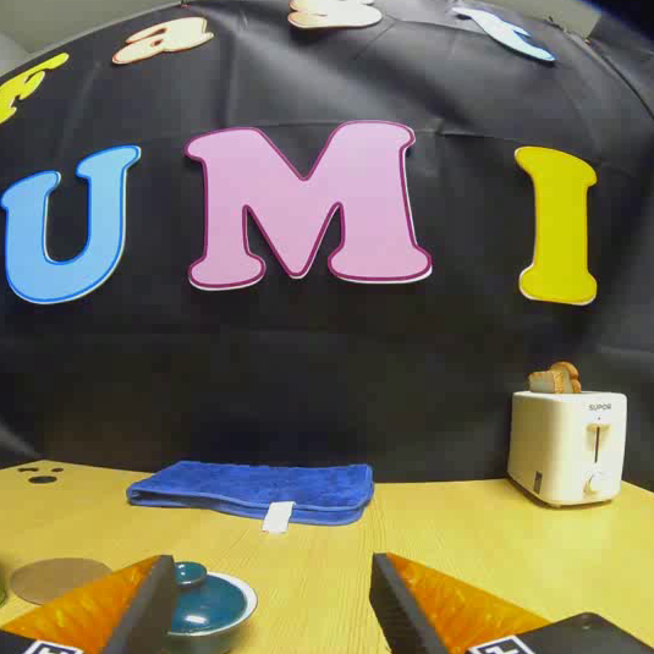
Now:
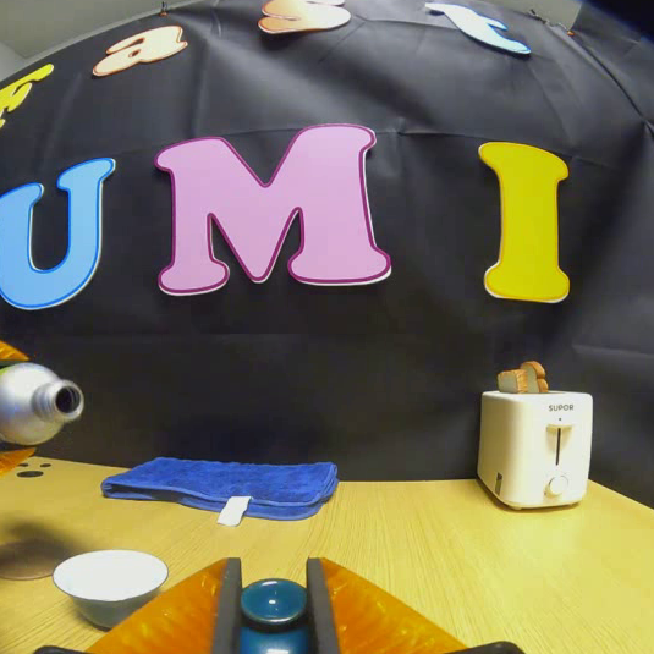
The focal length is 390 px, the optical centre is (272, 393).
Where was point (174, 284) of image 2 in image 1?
[205, 278]
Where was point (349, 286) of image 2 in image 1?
[389, 284]
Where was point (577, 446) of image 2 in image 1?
[613, 445]
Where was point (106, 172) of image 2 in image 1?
[131, 161]
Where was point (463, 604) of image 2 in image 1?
[528, 592]
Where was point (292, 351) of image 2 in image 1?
[329, 350]
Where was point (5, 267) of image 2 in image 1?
[17, 258]
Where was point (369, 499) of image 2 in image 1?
[409, 501]
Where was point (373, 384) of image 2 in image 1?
[410, 384]
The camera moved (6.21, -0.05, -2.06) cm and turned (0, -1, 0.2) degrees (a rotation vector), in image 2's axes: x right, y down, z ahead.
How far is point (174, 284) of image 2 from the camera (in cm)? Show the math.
In image 1: (205, 278)
Lens distortion: too large to triangulate
Depth ≈ 57.9 cm
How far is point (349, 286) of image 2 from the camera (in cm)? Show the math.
In image 1: (389, 284)
Lens distortion: too large to triangulate
Depth ≈ 52.9 cm
